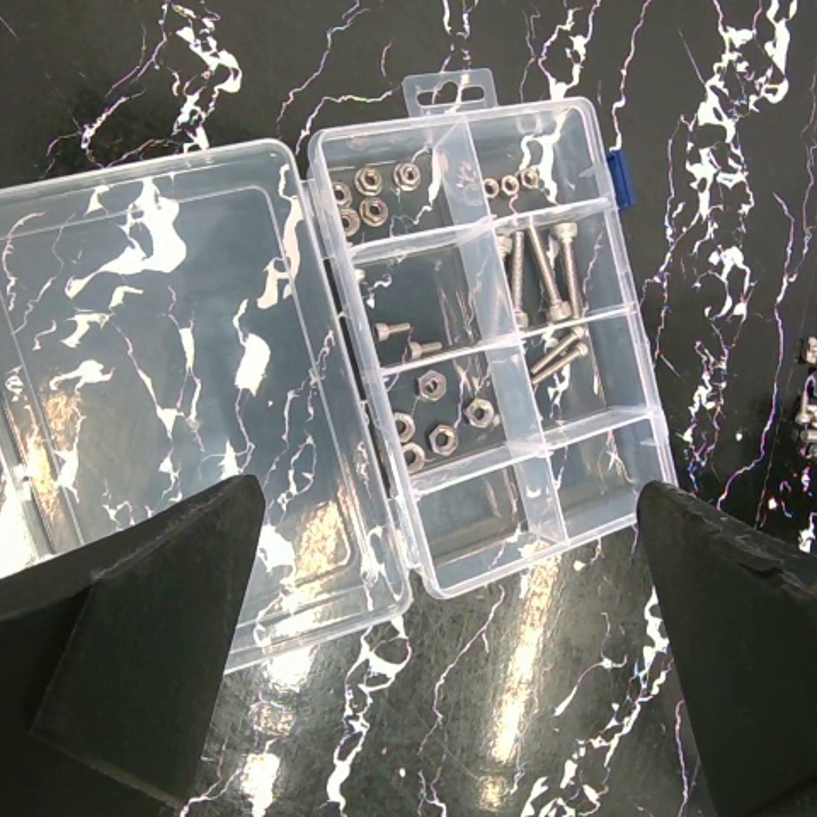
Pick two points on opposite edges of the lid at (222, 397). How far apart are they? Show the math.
Real size ≈ 14.0 cm
Edge pixels: (4, 457), (347, 364)
Size in the image = sqrt((347 - 4)^2 + (457 - 364)^2) = 355 px
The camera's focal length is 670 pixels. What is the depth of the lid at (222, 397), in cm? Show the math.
Distance from the camera = focal length * real size / size in the image = 670 * 14.0 / 355 = 26.4 cm
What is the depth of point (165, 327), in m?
0.27
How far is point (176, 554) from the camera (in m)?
0.10
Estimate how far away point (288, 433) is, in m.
0.29
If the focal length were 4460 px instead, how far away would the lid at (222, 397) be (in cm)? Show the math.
Distance from the camera = focal length * real size / size in the image = 4460 * 14.0 / 355 = 175.9 cm
